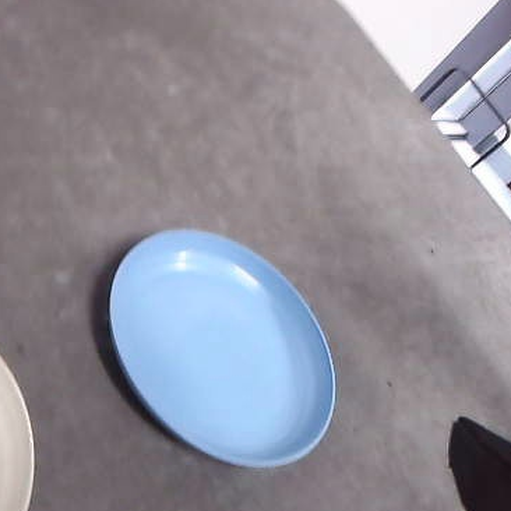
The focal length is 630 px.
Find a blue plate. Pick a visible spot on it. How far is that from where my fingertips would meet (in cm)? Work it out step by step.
Where the fingertips would meet: pixel (223, 439), depth ≈ 12.3 cm
Blue plate: pixel (222, 348), depth ≈ 49.6 cm
Forward = object depth - fingertip depth = 49.6 - 12.3 = 37.3 cm
Right of the fingertips ≈ 0.2 cm
Down from the fingertips ≈ 1.9 cm
Total distance = √(forward² + right² + down²) = √(37.3² + 0.2² + 1.9²) = 37.3 cm
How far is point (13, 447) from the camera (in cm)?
35.1
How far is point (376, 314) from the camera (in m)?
0.65
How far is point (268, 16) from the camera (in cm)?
92.4
